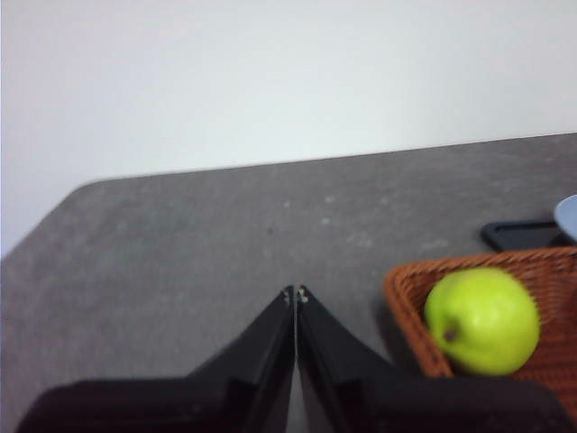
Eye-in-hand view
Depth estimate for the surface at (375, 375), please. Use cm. 7.8 centimeters
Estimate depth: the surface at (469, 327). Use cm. 26.3 centimeters
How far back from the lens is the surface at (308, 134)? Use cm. 78.7 centimeters
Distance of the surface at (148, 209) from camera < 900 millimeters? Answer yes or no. Yes
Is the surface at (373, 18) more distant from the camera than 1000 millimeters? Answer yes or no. No
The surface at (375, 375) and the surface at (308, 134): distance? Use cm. 73.4 centimeters
